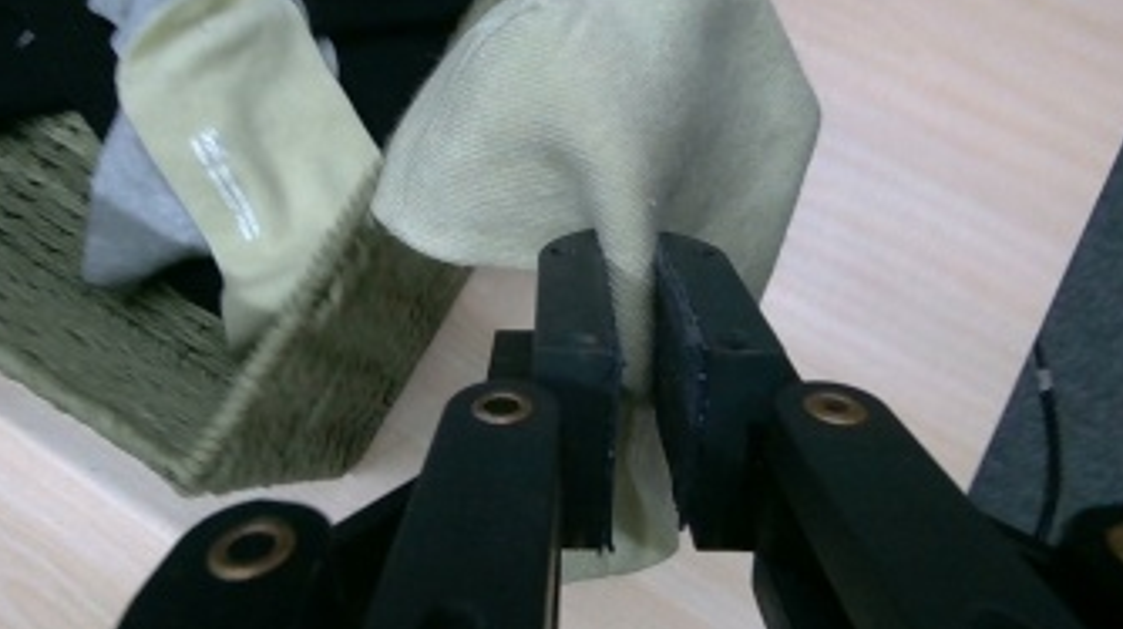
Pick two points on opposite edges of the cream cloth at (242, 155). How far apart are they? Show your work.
Real span: about 7.2 cm
Edges: (173, 188), (350, 106)
Apparent span = sqrt((350 - 173)^2 + (188 - 106)^2) = 195 px
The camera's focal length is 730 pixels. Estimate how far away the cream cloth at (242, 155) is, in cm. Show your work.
Distance from the camera = focal length * real span / apparent span = 730 * 7.2 / 195 = 27.0 cm
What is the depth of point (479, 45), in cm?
11.0
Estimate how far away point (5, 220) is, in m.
0.30
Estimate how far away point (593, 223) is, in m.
0.11
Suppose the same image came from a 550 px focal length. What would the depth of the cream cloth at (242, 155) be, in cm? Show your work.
Distance from the camera = focal length * real span / apparent span = 550 * 7.2 / 195 = 20.3 cm
